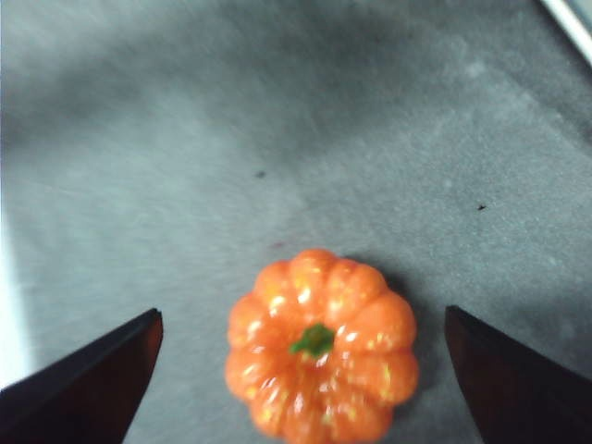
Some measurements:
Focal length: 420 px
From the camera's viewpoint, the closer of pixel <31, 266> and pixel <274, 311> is pixel <274, 311>.
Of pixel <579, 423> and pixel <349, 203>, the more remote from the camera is pixel <349, 203>.
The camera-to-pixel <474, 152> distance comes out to 23.1 centimeters.
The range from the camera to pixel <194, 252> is 23.4 centimeters.
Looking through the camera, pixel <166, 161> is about 25.1 centimeters away.
